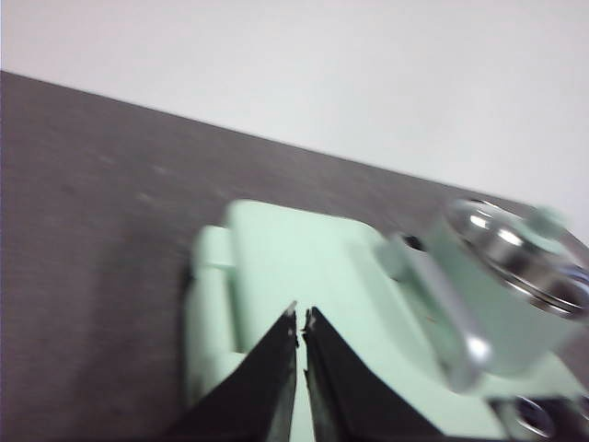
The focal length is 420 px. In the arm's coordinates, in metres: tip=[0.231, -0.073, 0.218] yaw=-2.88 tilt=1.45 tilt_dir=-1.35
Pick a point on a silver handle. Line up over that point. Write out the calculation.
Silver handle: at (451, 319)
Where the gripper would land: below the picture
Offset right in the picture ~ 0.135 m
Offset up in the picture ~ 0.130 m
Picture right, in the arm's axes = (cos(yaw), sin(yaw)) = (cos(-2.88), sin(-2.88)) = (-0.966, -0.259)
Picture up, in the arm's axes = (-sin(yaw), cos(yaw)) = (0.259, -0.966)
Move = offset right * picture right + offset up * picture up = 0.135 * (-0.966, -0.259) + 0.130 * (0.259, -0.966) = (-0.097, -0.161) m
Target = tip + move = (0.231, -0.073) + (-0.097, -0.161) = (0.134, -0.234) m
Distance to move = sqrt((-0.097)**2 + (-0.161)**2) = 0.188 m
Already lined up (within 0.02 m)? 0.188 >= 0.02, so no
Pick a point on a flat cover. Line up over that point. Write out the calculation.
Flat cover: at (304, 267)
Where the gripper would land: below the picture
Offset right in the picture ~ 0.037 m
Offset up in the picture ~ 0.182 m
Picture right, in the arm's axes = (cos(yaw), sin(yaw)) = (cos(-2.88), sin(-2.88)) = (-0.966, -0.259)
Picture up, in the arm's axes = (-sin(yaw), cos(yaw)) = (0.259, -0.966)
Move = offset right * picture right + offset up * picture up = 0.037 * (-0.966, -0.259) + 0.182 * (0.259, -0.966) = (0.011, -0.185) m
Target = tip + move = (0.231, -0.073) + (0.011, -0.185) = (0.242, -0.258) m
Distance to move = sqrt(0.011**2 + (-0.185)**2) = 0.185 m
Already lined up (within 0.02 m)? 0.185 >= 0.02, so no
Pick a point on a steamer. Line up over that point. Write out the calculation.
Steamer: at (501, 295)
Where the gripper would land: below the picture
Offset right in the picture ~ 0.188 m
Offset up in the picture ~ 0.170 m
Picture right, in the arm's axes = (cos(yaw), sin(yaw)) = (cos(-2.88), sin(-2.88)) = (-0.966, -0.259)
Picture up, in the arm's axes = (-sin(yaw), cos(yaw)) = (0.259, -0.966)
Move = offset right * picture right + offset up * picture up = 0.188 * (-0.966, -0.259) + 0.170 * (0.259, -0.966) = (-0.138, -0.213) m
Target = tip + move = (0.231, -0.073) + (-0.138, -0.213) = (0.093, -0.286) m
Distance to move = sqrt((-0.138)**2 + (-0.213)**2) = 0.254 m
Already lined up (within 0.02 m)? 0.254 >= 0.02, so no
